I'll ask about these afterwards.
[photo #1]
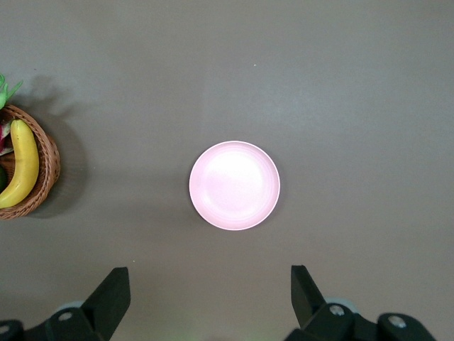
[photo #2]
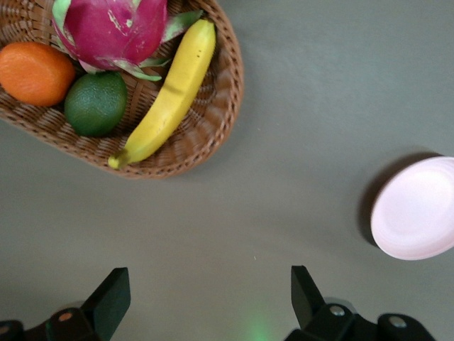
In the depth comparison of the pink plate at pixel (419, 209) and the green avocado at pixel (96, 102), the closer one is the green avocado.
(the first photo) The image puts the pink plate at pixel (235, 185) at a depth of 61 centimetres.
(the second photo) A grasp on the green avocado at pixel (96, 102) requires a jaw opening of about 7 centimetres.
